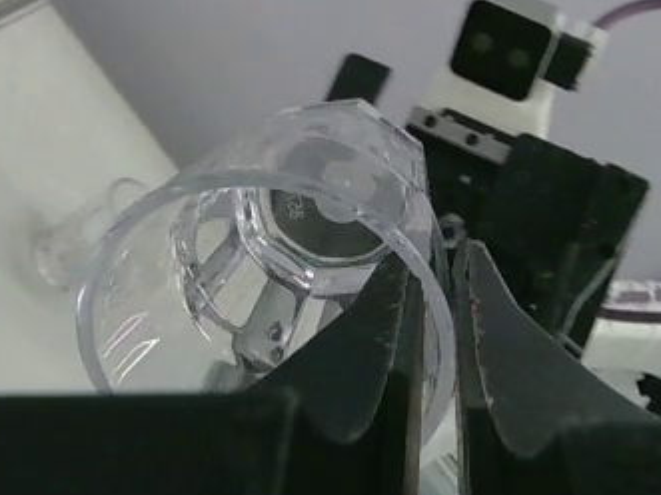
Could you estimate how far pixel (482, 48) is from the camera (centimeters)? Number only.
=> 34.1
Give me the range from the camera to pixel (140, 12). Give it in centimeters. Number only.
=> 75.3
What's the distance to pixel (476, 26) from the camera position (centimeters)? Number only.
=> 33.6
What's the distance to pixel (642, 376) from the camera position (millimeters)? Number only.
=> 576
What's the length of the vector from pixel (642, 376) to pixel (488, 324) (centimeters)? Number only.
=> 53.1
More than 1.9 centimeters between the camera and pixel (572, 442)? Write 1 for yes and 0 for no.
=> 1
